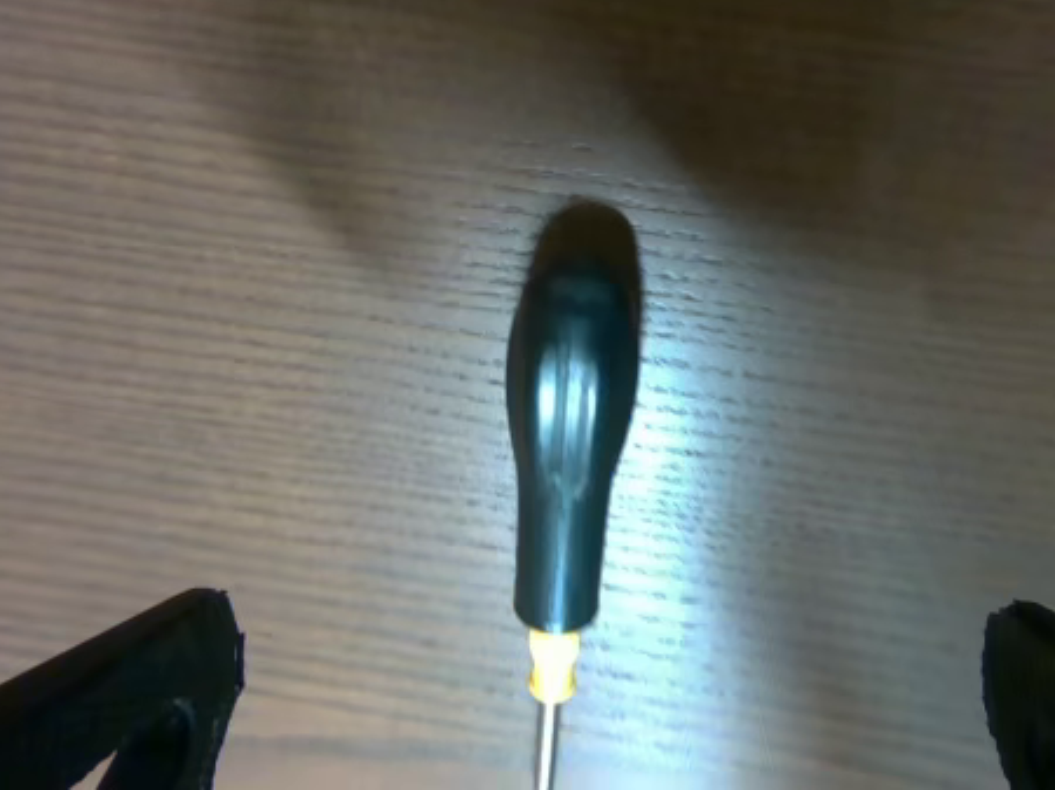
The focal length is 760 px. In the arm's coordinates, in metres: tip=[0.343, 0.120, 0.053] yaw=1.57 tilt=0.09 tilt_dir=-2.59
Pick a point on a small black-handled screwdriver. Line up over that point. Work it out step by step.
Small black-handled screwdriver: at (575, 331)
Spot straight below the gripper: (622, 456)
Error right in the picture ≈ -0.009 m
Error up in the picture ≈ 0.024 m
Picture right, in the arm's axes = (cos(yaw), sin(yaw)) = (cos(1.57), sin(1.57)) = (0.001, 1.000)
Picture up, in the arm's axes = (-sin(yaw), cos(yaw)) = (-1.000, 0.001)
Move = error right × picture right + error up × picture up = -0.009 × (0.001, 1.000) + 0.024 × (-1.000, 0.001) = (-0.024, -0.009) m
Goal = tip + move = (0.343, 0.120) + (-0.024, -0.009) = (0.319, 0.111) m
Length of the move = √((-0.024)² + (-0.009)²) = 0.026 m
Lined up to begin with (within 0.02 m)? 0.026 ≥ 0.02, so no
